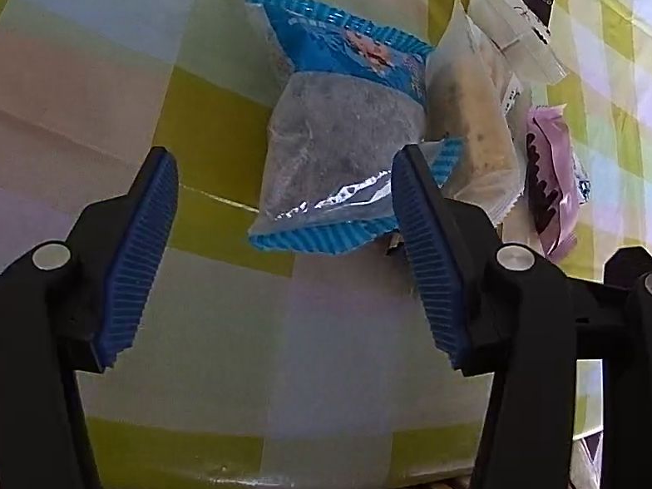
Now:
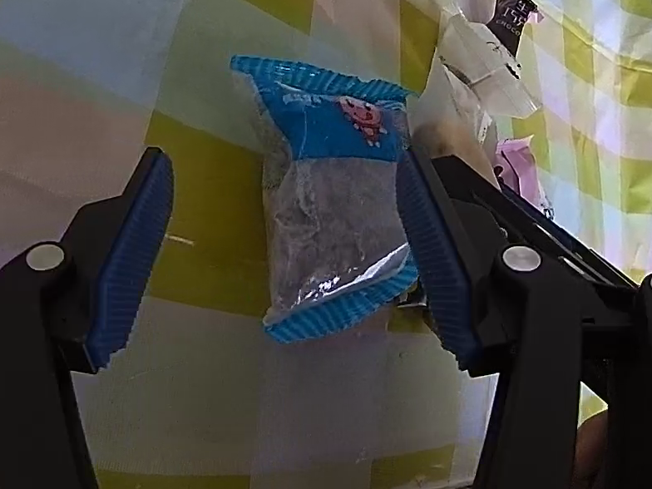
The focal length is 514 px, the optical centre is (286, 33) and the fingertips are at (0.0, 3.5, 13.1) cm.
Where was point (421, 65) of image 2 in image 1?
[443, 21]
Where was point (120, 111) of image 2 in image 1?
[141, 66]
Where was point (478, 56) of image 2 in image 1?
[505, 20]
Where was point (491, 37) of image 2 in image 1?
[519, 3]
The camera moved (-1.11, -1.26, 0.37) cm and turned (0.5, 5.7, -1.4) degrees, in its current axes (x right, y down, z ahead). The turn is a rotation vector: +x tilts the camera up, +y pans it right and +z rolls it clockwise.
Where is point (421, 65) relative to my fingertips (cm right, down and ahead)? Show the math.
In image 1: (443, 21)
Lens distortion: too large to triangulate
Depth ≈ 25.9 cm
Right of the camera ≈ 7.0 cm
Down from the camera ≈ 1.6 cm
From the fingertips = (right, down, depth) - fingertips = (7.0, 1.6, 25.9) - (0.0, 3.5, 13.1) = (7.0, -1.9, 12.8) cm
Between the fingers? no
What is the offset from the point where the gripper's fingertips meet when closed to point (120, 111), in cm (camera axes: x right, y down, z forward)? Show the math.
In image 1: (141, 66)
Lens distortion: small
Without the rotation = (141, 66) rotated by (-0.5, -5.7, 1.4) degrees = (83, 67)
Disparity in y = 67 - 111 = -44 px
Pixels from centre = 67 - 33 = 34 px
Depth = (focal length × move down - pixels from centre × move ahead) / disparity = (514 × (-1.26) - 34 × 0.37) / (-44) = (-647.64 - 12.58) / (-44) = -660.22 / (-44) = 15.0 cm
Right of the camera ≈ -5.1 cm
Down from the camera ≈ 2.4 cm
From the fingertips = (right, down, depth) - fingertips = (-5.1, 2.4, 15.0) - (0.0, 3.5, 13.1) = (-5.1, -1.1, 1.9) cm
Between the fingers? no
